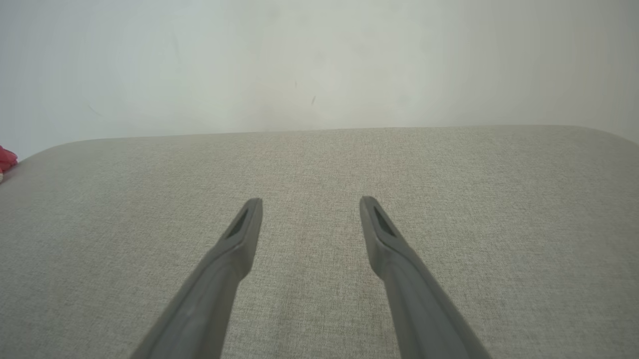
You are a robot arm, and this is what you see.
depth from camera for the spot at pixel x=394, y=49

42.2 cm

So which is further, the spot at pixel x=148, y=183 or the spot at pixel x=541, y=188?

the spot at pixel x=148, y=183

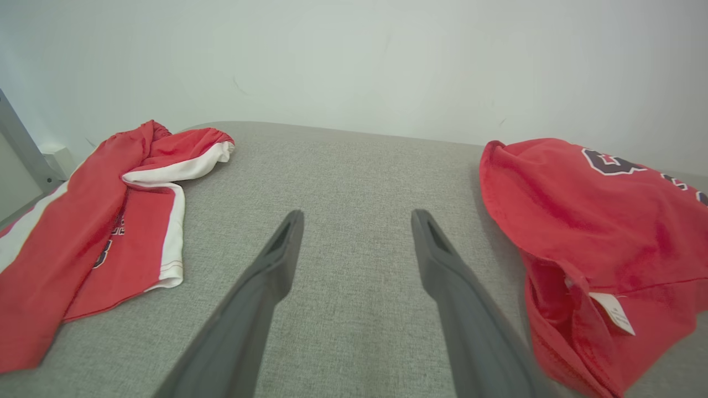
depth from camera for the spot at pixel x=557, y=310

17.5 cm

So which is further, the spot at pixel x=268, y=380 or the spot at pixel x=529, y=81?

the spot at pixel x=529, y=81

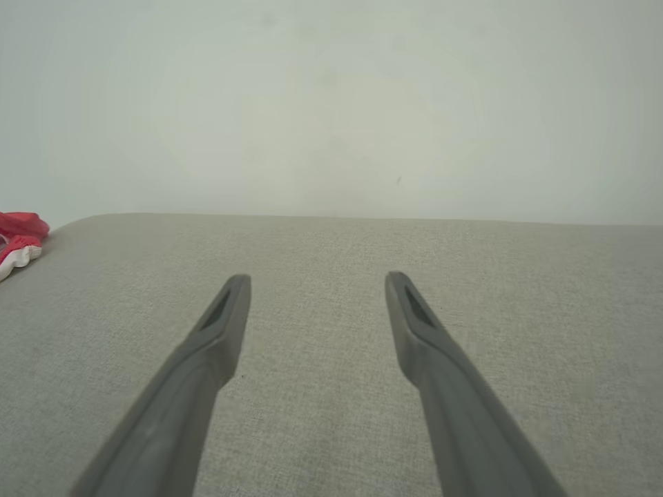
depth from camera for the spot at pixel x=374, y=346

24.1 cm

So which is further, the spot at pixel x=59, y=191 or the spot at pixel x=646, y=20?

the spot at pixel x=59, y=191

